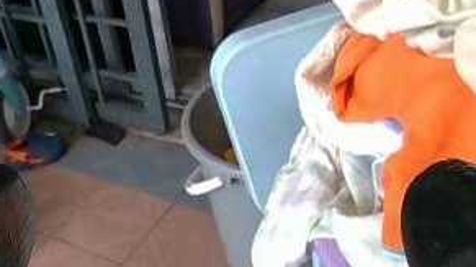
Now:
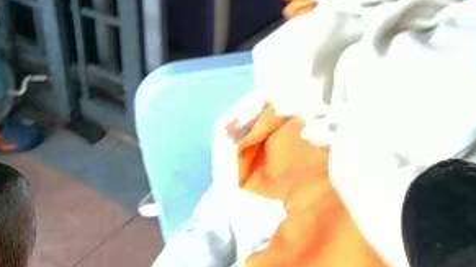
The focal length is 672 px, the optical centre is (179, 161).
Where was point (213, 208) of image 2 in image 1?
[312, 146]
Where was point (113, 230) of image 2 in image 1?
[156, 219]
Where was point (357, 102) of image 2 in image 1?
[469, 9]
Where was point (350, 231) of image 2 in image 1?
out of view
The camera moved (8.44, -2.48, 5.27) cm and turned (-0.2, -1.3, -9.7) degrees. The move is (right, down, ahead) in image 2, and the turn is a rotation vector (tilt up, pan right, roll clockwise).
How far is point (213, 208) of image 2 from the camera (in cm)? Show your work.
Same point in image 1: (312, 146)
Lens distortion: small
With the camera's turn undone = (312, 146) rotated by (0.2, 1.3, 9.7) degrees = (329, 168)
Disparity in x = 329 - 213 = 116 px
Pixels from centre = 329 - 179 = 150 px
Depth = (focal length * move right - pixels from centre * move ahead) / disparity = (672 * 8.44 - 150 * 5.27) / 116 = (5671.68 - 790.5) / 116 = 4881.18 / 116 = 42.1 cm
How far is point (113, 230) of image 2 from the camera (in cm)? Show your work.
Same point in image 1: (156, 219)
Lens distortion: small
With the camera's turn undone = (156, 219) rotated by (0.2, 1.3, 9.7) degrees = (162, 213)
Disparity in x = 162 - 113 = 49 px
Pixels from centre = 162 - 179 = -17 px
Depth = (focal length * move right - pixels from centre * move ahead) / disparity = (672 * 8.44 - (-17) * 5.27) / 49 = (5671.68 - (-89.59)) / 49 = 5761.27 / 49 = 117.6 cm
